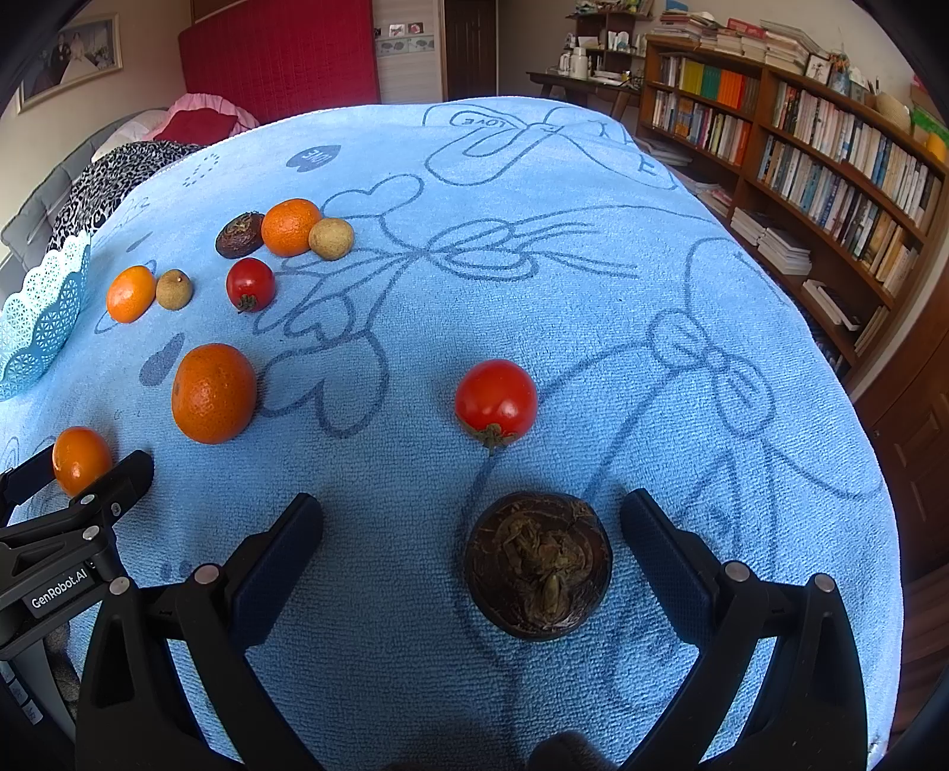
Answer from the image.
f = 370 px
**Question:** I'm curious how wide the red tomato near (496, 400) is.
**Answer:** 1.0 inches

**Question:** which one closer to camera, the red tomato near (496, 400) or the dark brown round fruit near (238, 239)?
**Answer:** the red tomato

